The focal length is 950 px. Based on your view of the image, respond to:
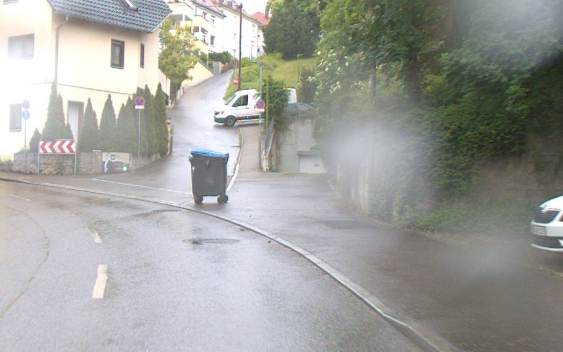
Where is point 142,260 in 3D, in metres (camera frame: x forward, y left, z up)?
(13.88, 2.03, -1.18)

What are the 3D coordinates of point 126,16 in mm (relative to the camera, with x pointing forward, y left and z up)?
(47875, 7890, 7702)

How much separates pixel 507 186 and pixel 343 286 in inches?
328

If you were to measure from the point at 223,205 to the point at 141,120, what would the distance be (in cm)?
1891

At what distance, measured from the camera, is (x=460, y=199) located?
19.1 meters

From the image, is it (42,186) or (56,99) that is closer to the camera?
(42,186)

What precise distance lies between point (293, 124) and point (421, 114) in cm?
4254

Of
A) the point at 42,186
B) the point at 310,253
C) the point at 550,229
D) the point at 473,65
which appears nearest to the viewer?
the point at 550,229

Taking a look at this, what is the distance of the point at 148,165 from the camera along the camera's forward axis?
43.9 meters

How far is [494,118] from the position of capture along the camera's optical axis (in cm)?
1880

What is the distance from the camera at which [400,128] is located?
1948 cm

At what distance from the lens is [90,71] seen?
150ft

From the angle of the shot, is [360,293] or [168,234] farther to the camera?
[168,234]

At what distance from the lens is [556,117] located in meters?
18.6

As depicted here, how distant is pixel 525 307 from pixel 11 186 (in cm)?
3535

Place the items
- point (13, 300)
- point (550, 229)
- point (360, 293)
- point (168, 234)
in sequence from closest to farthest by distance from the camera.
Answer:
1. point (13, 300)
2. point (360, 293)
3. point (550, 229)
4. point (168, 234)

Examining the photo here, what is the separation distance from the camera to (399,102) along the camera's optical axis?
20.3 metres

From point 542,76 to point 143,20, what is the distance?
32.9 m

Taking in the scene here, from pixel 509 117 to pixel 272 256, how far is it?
6505 millimetres

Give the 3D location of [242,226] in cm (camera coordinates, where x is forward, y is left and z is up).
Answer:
(1932, 80, -98)

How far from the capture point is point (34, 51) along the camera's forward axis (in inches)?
1747

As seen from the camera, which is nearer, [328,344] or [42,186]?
[328,344]

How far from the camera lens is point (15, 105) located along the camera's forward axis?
148 feet
